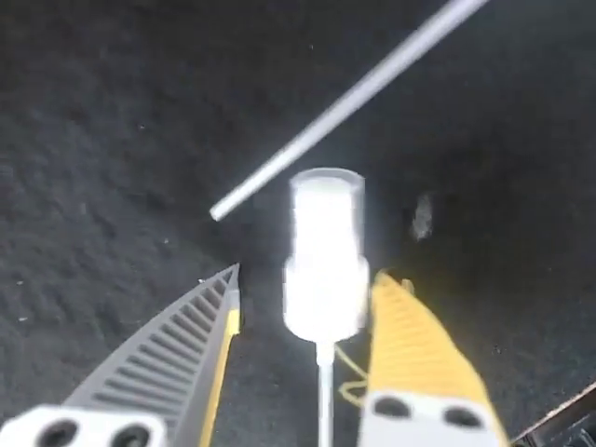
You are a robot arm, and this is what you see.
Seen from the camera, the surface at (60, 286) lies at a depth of 13.4 centimetres.
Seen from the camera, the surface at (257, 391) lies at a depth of 15.1 centimetres.
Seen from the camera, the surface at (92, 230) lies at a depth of 12.5 centimetres.
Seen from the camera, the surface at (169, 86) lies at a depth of 10.9 centimetres.
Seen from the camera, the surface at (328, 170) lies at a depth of 11.6 centimetres.
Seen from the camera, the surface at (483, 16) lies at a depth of 10.2 centimetres.
